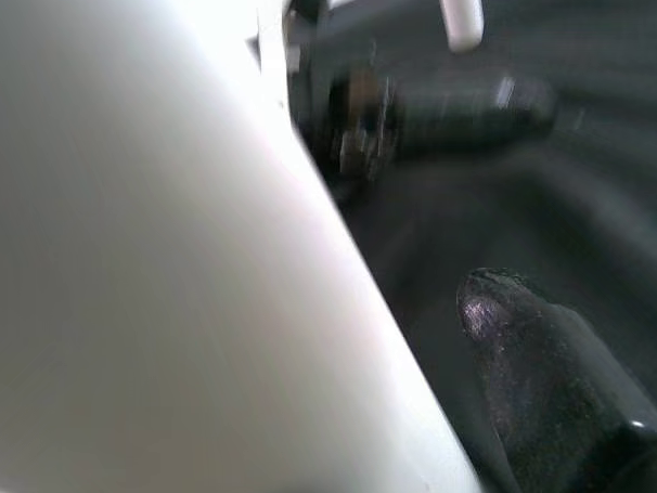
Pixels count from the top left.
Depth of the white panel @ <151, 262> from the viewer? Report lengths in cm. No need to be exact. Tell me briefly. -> 5 centimetres, roughly.
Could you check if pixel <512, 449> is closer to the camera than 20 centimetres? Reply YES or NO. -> YES
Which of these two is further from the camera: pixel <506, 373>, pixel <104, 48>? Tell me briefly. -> Pixel <506, 373> is further away.
